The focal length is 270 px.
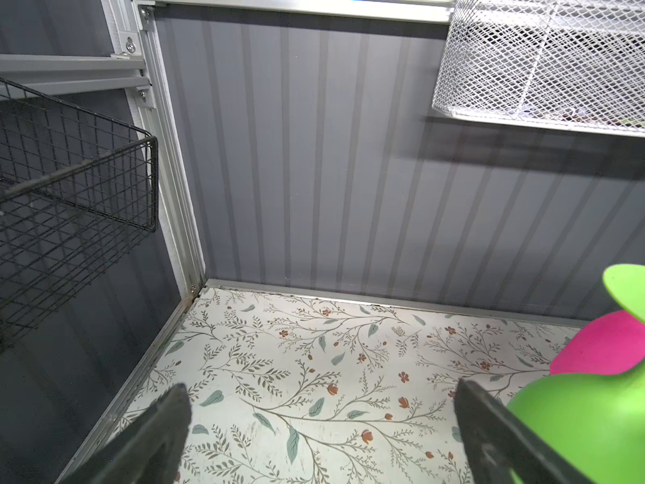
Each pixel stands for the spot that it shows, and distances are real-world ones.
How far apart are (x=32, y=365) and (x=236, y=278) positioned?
0.345 meters

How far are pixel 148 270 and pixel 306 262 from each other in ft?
0.961

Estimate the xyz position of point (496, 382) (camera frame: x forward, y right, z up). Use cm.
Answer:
(43.3, 27.8, -21.1)

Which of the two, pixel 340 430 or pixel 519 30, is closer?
pixel 519 30

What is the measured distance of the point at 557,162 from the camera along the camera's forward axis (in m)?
0.430

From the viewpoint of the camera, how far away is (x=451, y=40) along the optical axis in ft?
1.077

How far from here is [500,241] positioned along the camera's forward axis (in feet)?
1.675

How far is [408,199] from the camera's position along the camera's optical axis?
1.598 ft

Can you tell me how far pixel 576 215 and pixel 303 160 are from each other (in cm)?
48.3

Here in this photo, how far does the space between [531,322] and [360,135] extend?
1.590ft

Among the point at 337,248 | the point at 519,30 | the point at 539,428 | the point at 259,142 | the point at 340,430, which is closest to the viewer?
the point at 539,428

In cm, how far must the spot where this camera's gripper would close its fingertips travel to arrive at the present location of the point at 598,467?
18.3

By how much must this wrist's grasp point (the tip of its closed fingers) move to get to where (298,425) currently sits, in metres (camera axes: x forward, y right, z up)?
(0.274, -0.032, -0.181)

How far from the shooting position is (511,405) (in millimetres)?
206

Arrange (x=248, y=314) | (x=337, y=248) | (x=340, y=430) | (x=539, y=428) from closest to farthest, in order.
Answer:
(x=539, y=428) < (x=340, y=430) < (x=248, y=314) < (x=337, y=248)

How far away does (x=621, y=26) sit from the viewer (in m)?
0.272

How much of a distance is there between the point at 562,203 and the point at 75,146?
0.725 m

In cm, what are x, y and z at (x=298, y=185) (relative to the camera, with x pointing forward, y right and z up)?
(49.4, -4.5, 9.6)

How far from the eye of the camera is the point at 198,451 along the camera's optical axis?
338 millimetres

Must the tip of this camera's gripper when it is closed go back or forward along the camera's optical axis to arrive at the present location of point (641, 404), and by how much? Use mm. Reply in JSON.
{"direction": "forward", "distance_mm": 57}

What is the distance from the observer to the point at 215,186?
511mm

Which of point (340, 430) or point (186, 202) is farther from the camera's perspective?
point (186, 202)

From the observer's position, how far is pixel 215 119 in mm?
451

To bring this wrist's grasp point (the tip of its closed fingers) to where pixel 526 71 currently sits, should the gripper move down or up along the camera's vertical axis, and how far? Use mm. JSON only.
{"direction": "up", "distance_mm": 212}

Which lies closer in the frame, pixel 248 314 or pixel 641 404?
pixel 641 404

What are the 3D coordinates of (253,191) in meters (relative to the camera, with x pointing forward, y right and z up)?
(0.510, -0.130, 0.088)

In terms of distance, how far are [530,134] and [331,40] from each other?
0.326 m
